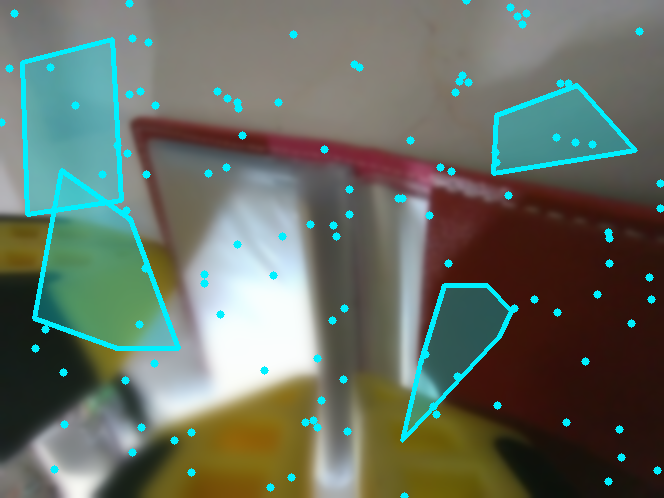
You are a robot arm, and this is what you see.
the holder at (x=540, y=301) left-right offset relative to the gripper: 31mm right.
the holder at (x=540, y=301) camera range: 61mm.
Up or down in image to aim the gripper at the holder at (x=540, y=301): Up.
